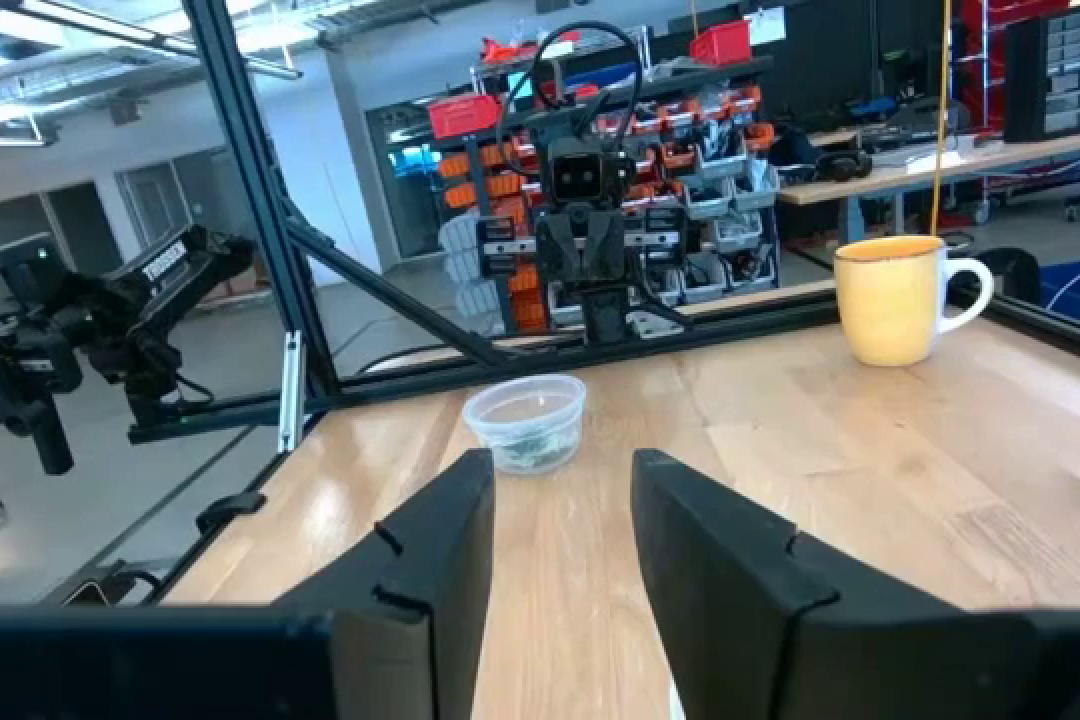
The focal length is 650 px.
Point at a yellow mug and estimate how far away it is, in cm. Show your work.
Location: (897, 271)
Opposite edges: (908, 237), (924, 356)
Span in pixels = sqrt((924 - 908)^2 + (356 - 237)^2) = 120 px
Physical span ≈ 10.5 cm
Distance from the camera = focal length * physical span / span in pixels = 650 * 10.5 / 120 = 56.9 cm
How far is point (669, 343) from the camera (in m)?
0.735
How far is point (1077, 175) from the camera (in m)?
3.566
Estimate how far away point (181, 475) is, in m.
3.136
